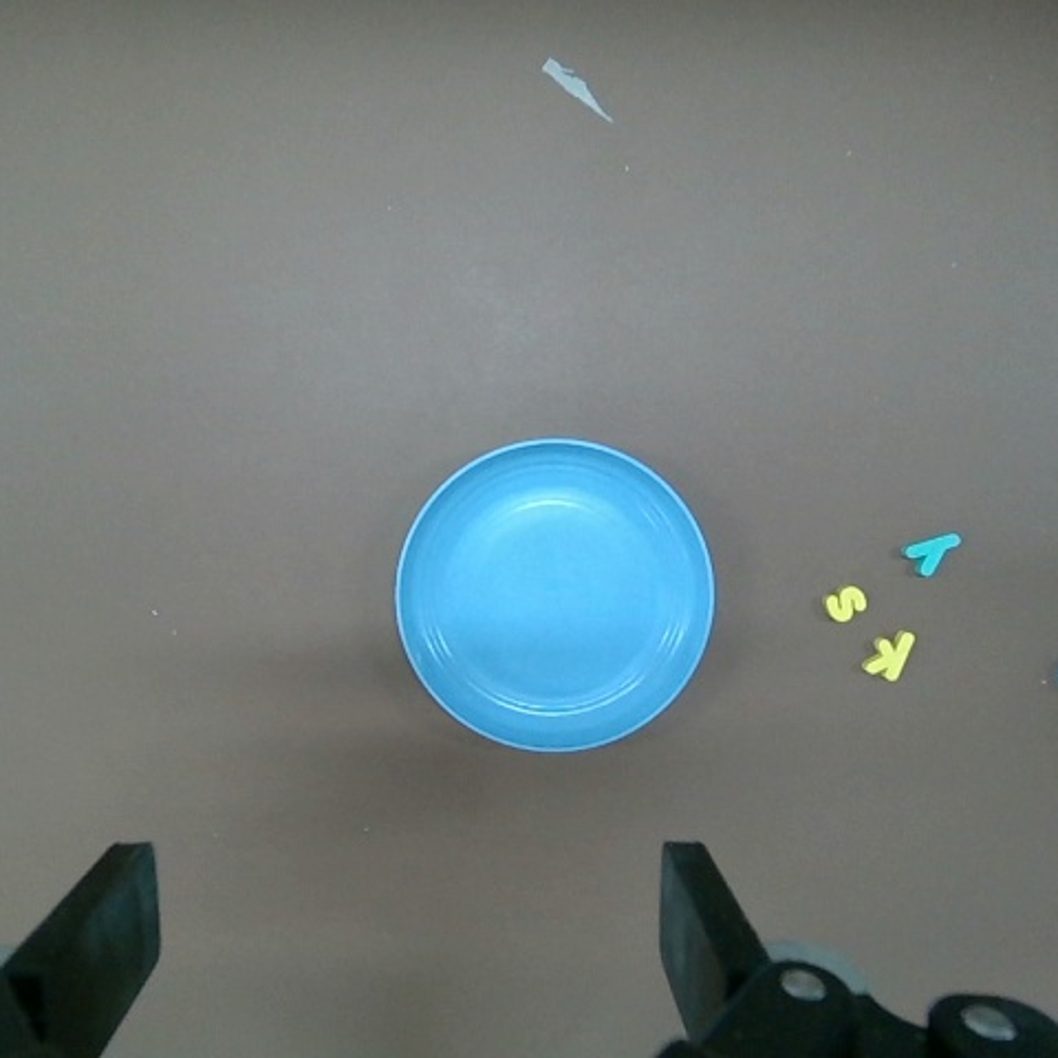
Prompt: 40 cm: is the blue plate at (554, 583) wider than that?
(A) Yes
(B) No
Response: B

